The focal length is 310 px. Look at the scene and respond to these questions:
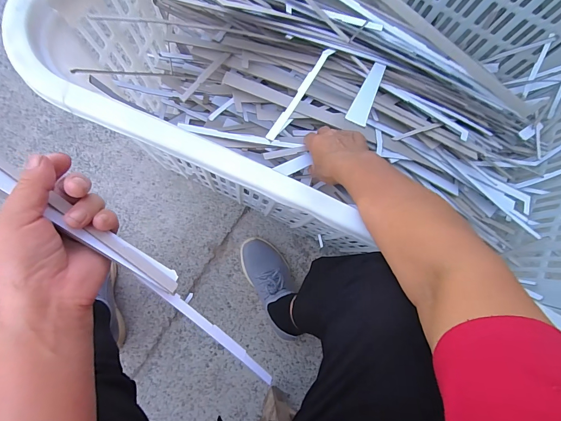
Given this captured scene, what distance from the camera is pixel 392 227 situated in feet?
0.96

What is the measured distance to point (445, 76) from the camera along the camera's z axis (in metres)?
0.62

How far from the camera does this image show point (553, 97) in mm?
655

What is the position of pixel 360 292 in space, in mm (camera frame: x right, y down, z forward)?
(86, 89, 331)

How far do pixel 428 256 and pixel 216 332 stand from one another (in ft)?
0.69

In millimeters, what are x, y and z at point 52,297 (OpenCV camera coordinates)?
(-157, 61, 212)

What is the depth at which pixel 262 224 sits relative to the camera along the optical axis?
29.41 inches

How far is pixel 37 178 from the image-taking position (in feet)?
0.71

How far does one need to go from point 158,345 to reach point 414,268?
0.61m

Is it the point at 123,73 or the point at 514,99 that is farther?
the point at 514,99

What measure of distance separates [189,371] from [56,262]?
0.56m

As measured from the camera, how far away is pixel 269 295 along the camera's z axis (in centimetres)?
62.1

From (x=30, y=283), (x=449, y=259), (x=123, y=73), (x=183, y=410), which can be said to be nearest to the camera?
(x=30, y=283)

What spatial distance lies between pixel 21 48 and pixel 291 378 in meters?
0.72

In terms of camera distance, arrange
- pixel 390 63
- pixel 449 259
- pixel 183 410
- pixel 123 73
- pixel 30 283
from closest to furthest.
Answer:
pixel 30 283, pixel 449 259, pixel 123 73, pixel 390 63, pixel 183 410

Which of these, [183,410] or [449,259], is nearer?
[449,259]

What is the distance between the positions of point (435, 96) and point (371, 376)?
50.9cm

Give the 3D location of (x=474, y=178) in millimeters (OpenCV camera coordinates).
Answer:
(348, -55, 572)

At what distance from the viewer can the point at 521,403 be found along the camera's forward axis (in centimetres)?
15.8

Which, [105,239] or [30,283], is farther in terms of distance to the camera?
[105,239]

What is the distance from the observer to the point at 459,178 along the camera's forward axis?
580 mm

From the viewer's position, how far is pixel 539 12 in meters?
0.57

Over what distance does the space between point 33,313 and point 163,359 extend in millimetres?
541
